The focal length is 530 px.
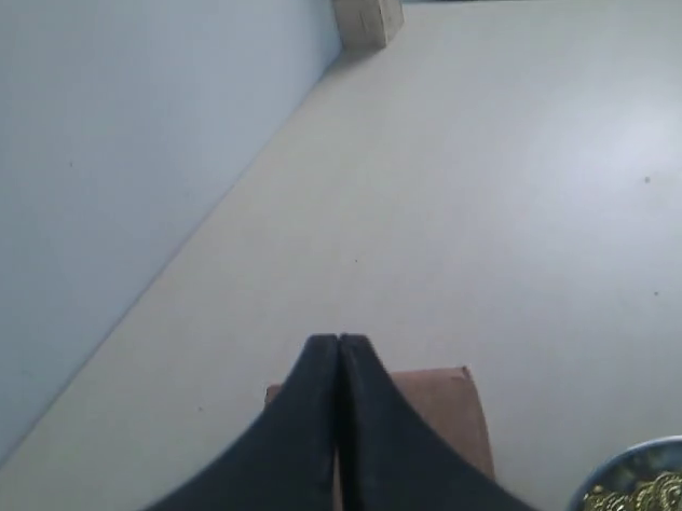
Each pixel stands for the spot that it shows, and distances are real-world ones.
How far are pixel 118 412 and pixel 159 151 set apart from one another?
266 millimetres

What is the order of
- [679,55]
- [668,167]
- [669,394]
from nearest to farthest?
[669,394] < [668,167] < [679,55]

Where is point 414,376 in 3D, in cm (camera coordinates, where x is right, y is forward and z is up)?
(4.5, 33.0, -7.4)

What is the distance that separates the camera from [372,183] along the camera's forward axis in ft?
2.053

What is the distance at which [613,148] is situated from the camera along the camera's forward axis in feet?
1.861

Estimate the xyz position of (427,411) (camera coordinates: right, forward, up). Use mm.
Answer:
(50, 313, -90)

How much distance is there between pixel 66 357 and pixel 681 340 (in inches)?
21.34

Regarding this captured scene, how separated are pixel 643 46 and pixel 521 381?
500 mm

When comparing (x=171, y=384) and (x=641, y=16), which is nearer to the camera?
(x=171, y=384)

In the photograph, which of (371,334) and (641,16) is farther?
(641,16)

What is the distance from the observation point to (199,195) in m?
0.638

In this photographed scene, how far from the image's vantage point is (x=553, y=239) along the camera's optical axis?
50.9 cm

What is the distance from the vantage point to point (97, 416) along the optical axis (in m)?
0.511

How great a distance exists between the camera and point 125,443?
1.584 feet

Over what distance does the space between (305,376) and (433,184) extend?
52.7 centimetres

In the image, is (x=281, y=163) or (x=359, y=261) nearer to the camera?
(x=359, y=261)

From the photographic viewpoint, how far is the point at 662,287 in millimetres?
449

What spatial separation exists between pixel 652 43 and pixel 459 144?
0.289 m

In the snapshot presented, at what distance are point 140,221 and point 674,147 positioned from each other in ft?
1.844

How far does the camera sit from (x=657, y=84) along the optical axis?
616 mm

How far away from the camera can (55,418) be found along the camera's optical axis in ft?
1.713

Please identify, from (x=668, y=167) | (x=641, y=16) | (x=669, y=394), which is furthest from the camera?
(x=641, y=16)

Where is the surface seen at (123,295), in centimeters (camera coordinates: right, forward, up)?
(-23.4, 57.6, -4.3)
